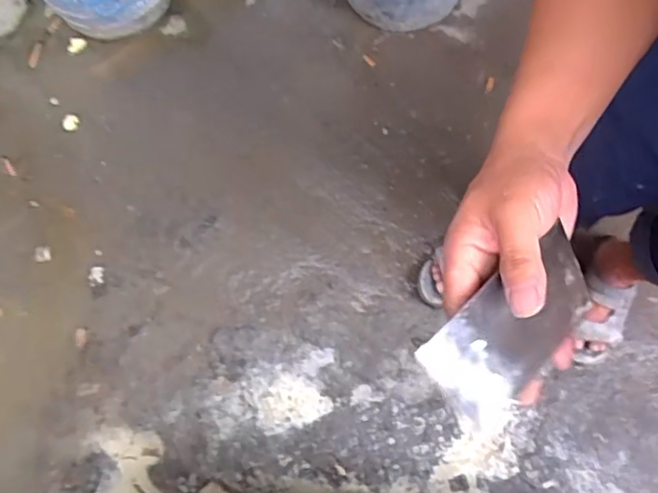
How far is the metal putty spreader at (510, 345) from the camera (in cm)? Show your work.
Edges: (445, 397), (579, 265)
Real size: about 11.2 cm
Size in pixels = sqrt((579 - 445)^2 + (397 - 265)^2) = 188 px
Focal length: about 620 px
Depth = focal length * real size / size in pixels = 620 * 11.2 / 188 = 36.9 cm
